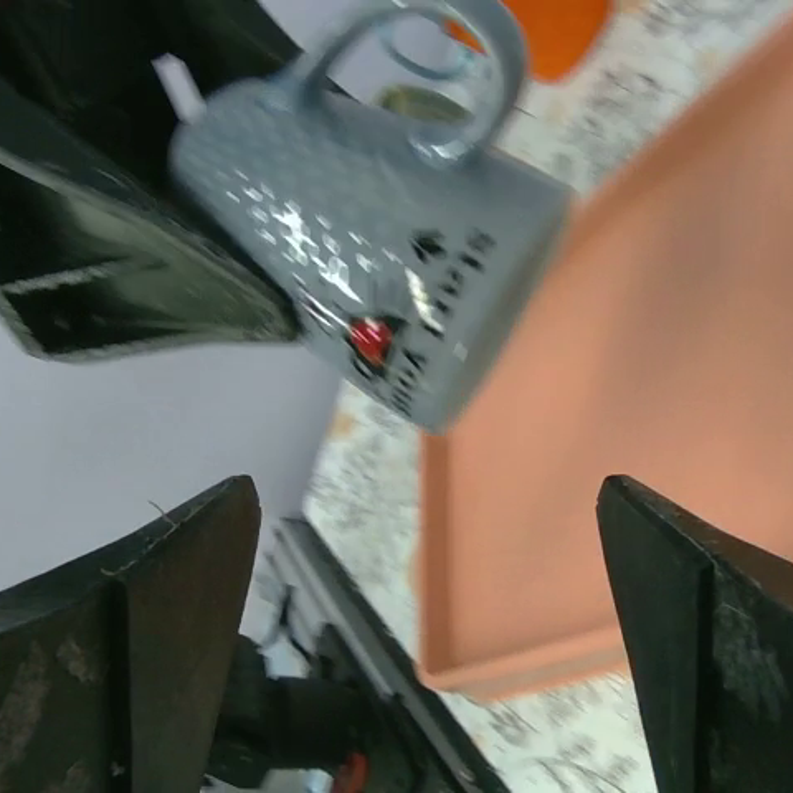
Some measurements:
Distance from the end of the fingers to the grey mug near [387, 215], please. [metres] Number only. 0.059
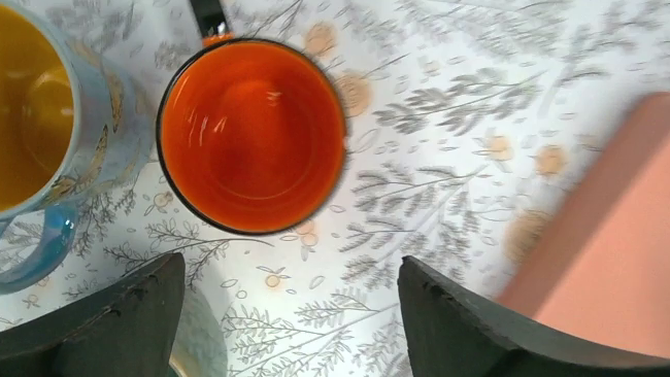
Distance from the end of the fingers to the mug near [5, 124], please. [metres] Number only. 0.192
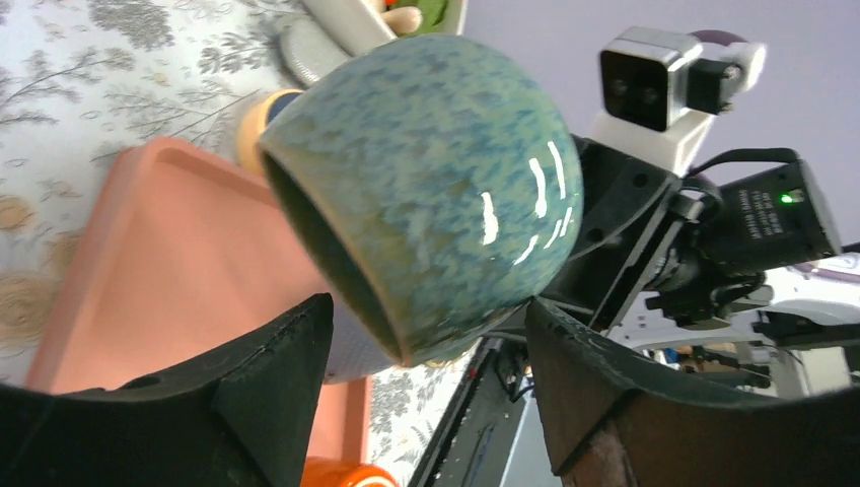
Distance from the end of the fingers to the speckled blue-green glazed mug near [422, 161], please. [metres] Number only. 0.059
